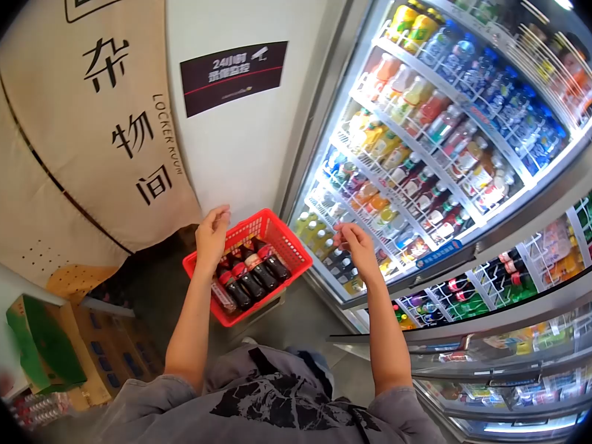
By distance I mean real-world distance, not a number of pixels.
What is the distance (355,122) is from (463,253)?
67.9 cm

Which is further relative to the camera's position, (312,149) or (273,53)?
(312,149)

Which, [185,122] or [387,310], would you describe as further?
[185,122]

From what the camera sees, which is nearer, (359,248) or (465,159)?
(359,248)

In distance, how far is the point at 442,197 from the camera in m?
0.727

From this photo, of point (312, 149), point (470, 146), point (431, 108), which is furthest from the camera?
point (312, 149)

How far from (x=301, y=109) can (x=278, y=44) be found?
0.293 metres

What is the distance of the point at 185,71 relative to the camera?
0.376 m

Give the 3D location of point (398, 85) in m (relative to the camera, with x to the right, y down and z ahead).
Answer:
(0.361, -0.479, 0.640)

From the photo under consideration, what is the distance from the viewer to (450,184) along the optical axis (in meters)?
0.634

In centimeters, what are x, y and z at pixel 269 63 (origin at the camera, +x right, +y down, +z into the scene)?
(-7.2, -42.7, 50.3)

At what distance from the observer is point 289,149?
924mm

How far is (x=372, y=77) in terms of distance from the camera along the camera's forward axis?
67.4cm

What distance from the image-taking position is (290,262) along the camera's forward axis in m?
0.968

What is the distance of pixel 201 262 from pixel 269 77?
20.43 inches

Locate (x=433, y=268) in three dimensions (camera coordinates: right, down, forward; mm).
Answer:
(463, 159, 659)

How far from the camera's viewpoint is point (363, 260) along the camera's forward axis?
0.448m

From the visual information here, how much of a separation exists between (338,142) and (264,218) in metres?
0.468

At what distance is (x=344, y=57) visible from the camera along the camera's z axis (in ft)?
1.662

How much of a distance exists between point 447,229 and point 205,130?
91.2 centimetres

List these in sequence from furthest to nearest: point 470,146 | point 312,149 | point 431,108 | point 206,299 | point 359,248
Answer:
point 312,149 → point 431,108 → point 470,146 → point 359,248 → point 206,299

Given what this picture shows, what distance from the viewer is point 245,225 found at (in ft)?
2.803

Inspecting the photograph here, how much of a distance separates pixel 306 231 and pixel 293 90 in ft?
3.105
